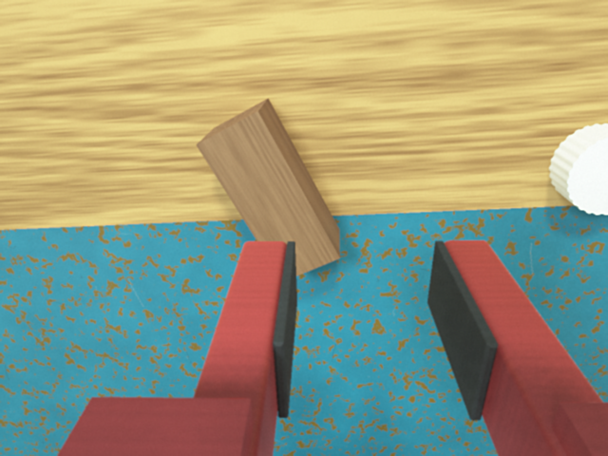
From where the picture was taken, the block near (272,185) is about 20.8 centimeters away.
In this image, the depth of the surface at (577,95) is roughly 21.2 centimeters.
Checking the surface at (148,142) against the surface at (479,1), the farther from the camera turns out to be the surface at (148,142).
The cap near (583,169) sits 20.8 centimeters from the camera.
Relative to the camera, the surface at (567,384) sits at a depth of 6.1 centimeters.
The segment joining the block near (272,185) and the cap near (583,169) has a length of 15.2 centimeters.
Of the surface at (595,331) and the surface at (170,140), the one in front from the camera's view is the surface at (170,140).
